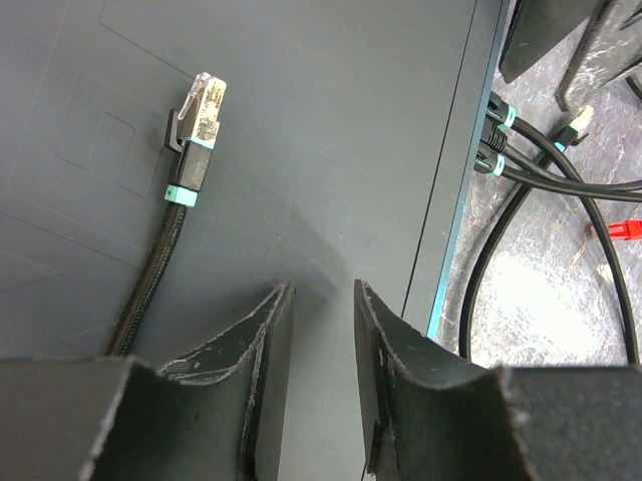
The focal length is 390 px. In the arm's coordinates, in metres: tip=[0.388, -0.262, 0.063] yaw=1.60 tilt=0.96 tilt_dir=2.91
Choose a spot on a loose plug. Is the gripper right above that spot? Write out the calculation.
Loose plug: pixel (202, 111)
Spot straight below the gripper: (312, 288)
Error right in the image ≈ -0.044 m
Error up in the image ≈ 0.060 m
Image right, in the arm's axes = (cos(yaw), sin(yaw)) = (cos(1.60), sin(1.60)) = (-0.029, 1.000)
Image up, in the arm's axes = (-sin(yaw), cos(yaw)) = (-1.000, -0.029)
Move = error right · image right + error up · image up = -0.044 · (-0.029, 1.000) + 0.060 · (-1.000, -0.029) = (-0.059, -0.046) m
Target = tip + move = (0.388, -0.262) + (-0.059, -0.046) = (0.329, -0.308) m
Distance to move = √((-0.059)² + (-0.046)²) = 0.075 m
Lined up (within 0.02 m)? 0.075 ≥ 0.02, so no
